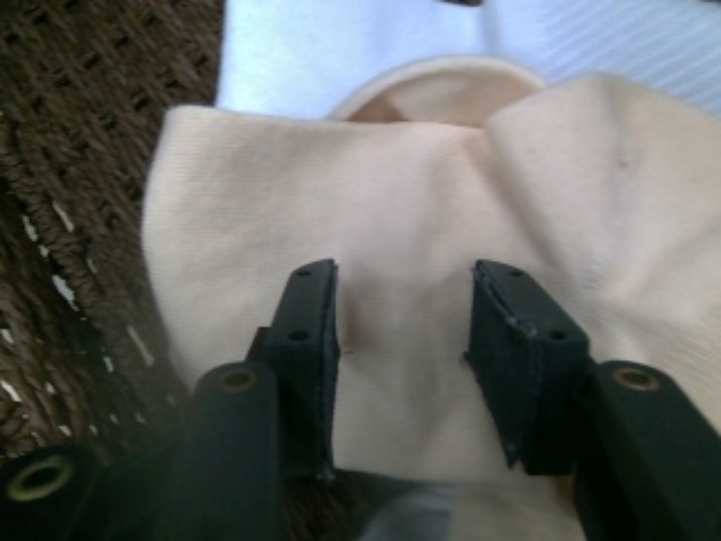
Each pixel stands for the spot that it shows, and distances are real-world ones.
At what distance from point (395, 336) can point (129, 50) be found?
0.452 ft

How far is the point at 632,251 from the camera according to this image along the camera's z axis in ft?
0.292

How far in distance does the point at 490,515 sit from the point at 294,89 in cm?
12.1

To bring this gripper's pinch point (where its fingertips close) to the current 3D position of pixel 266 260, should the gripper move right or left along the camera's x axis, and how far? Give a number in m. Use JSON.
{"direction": "left", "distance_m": 0.030}

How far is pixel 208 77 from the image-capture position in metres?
0.158

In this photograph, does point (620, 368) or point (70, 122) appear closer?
point (620, 368)

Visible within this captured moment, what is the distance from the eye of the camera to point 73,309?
0.151 metres

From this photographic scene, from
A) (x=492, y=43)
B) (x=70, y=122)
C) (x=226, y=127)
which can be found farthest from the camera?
(x=70, y=122)

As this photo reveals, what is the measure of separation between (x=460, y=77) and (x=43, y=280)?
131 millimetres

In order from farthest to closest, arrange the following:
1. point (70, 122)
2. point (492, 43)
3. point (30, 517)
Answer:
point (70, 122) > point (492, 43) > point (30, 517)

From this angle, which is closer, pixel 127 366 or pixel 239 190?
pixel 239 190

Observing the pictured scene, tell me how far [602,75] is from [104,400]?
5.75 inches

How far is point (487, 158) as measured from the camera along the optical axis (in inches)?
3.98

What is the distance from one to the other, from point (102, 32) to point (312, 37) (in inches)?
3.14

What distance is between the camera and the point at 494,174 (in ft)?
0.327

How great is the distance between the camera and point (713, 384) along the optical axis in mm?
82

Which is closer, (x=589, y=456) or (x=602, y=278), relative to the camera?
(x=589, y=456)

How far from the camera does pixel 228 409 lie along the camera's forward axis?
6.4 cm

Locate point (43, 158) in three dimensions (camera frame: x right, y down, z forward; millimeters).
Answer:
(-107, -38, 165)

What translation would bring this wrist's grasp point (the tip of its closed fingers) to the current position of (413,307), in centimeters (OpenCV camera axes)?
(0.2, -0.1, -1.0)

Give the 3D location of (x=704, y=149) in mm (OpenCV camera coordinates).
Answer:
(65, -23, 92)

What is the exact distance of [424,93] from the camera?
4.23 inches

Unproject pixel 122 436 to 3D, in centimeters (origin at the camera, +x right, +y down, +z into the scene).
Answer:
(-6.9, 4.8, 14.1)

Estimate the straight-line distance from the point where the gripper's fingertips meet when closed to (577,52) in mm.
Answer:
77

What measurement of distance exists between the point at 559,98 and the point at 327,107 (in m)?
0.068

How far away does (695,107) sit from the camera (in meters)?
0.106

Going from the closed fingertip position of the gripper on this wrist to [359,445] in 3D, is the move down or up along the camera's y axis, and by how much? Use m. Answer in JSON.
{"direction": "down", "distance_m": 0.028}
